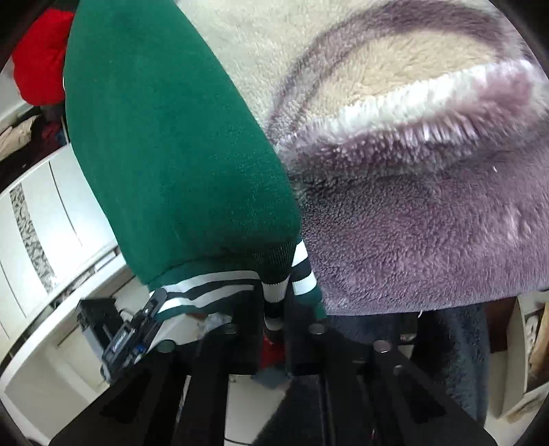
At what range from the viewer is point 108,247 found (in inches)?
47.85

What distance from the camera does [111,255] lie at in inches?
48.48

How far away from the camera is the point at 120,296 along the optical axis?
1452 mm
